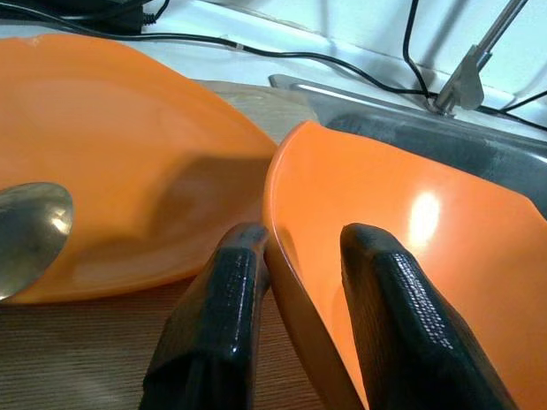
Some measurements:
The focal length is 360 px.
> How far from the camera would you say the metal spoon seen at (22, 234) is, in mm? Tell me briefly.
About 145mm from the camera.
> What distance separates pixel (520, 160) from the camera, in mm? Tell me briefly.
Close to 531mm.
> In terms of depth, which comes first from the camera: pixel (454, 113) or pixel (17, 391)? Answer in a sentence.
I'd say pixel (17, 391).
